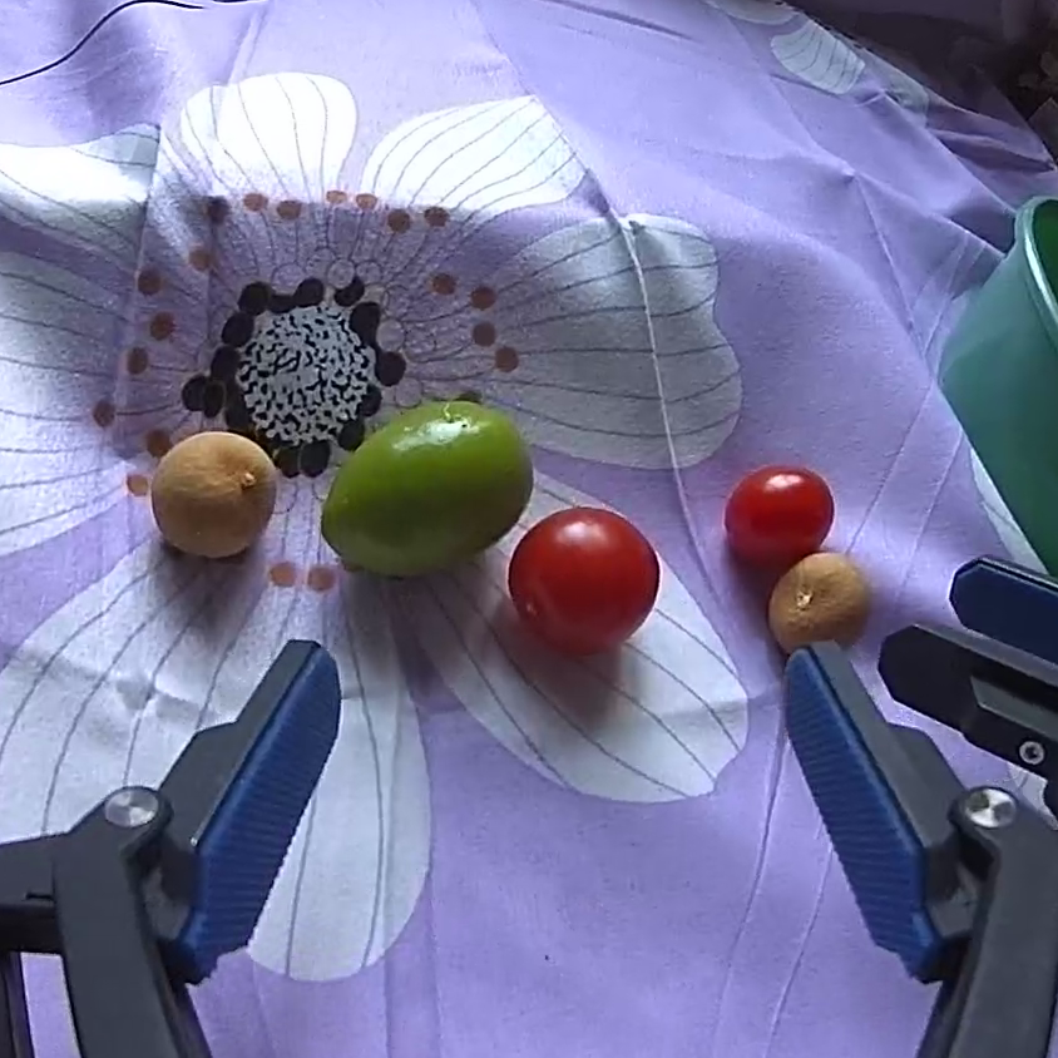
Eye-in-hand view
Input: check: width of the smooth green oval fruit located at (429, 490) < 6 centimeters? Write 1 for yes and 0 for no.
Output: 1
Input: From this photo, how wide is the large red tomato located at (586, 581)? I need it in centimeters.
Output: Around 3.1 centimeters across.
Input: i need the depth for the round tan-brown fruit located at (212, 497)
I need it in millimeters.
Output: Looks like 137 millimeters.
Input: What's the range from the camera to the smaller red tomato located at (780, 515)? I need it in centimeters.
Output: The depth is 18.6 centimeters.
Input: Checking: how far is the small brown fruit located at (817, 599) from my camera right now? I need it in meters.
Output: Depth: 0.174 meters.
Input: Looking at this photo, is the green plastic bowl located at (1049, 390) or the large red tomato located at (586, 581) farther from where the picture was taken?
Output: My answer is the green plastic bowl.
